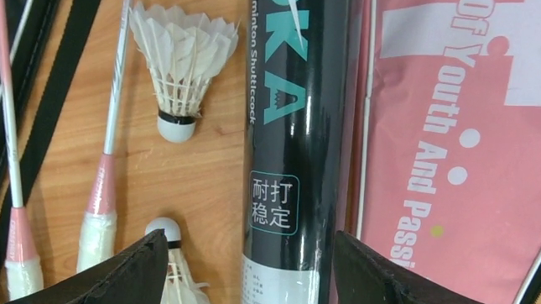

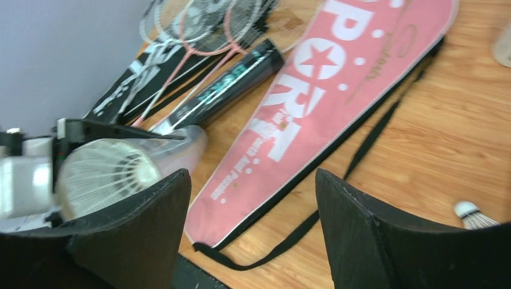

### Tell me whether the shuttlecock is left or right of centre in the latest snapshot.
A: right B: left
A

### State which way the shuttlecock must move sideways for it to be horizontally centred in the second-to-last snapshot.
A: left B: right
B

